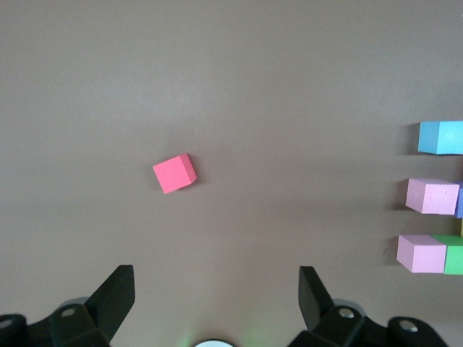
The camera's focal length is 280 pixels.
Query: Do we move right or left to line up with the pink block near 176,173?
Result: From what I can see, left.
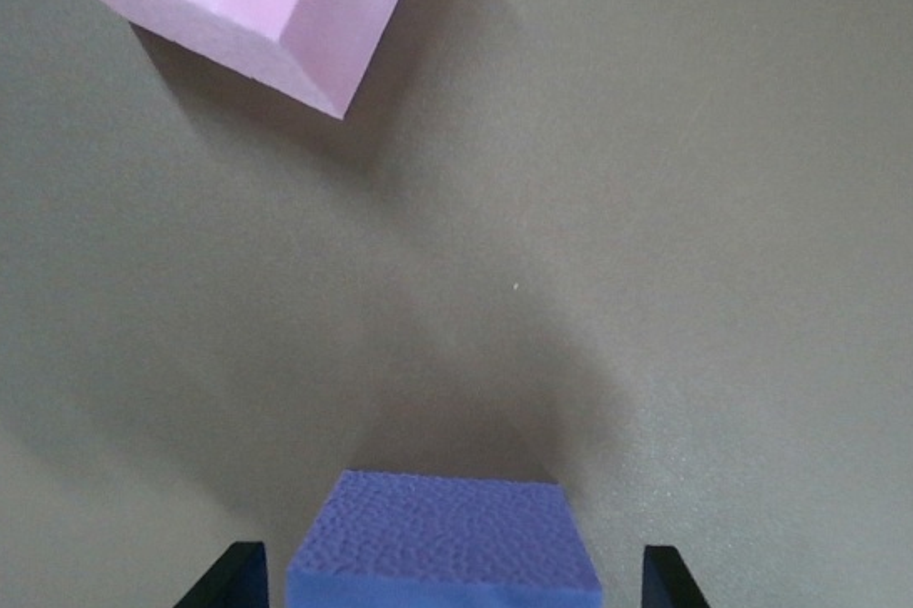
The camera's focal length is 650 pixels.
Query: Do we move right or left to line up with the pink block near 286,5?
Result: From what I can see, left.
